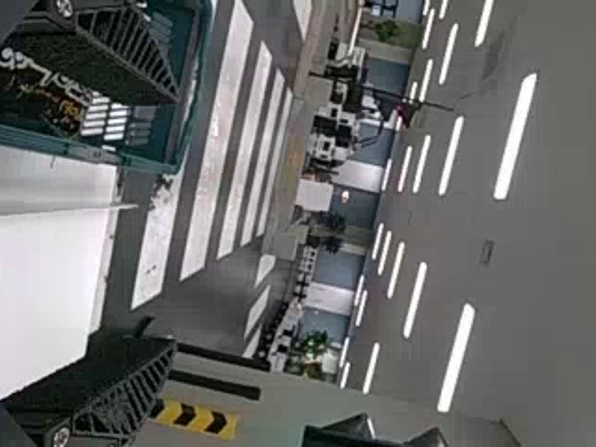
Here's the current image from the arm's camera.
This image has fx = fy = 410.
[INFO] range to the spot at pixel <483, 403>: 3.34m.
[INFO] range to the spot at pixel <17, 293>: 0.51m.
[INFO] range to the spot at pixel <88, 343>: 2.18m.
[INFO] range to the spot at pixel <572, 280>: 2.50m.
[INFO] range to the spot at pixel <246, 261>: 5.76m.
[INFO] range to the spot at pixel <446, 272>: 5.29m.
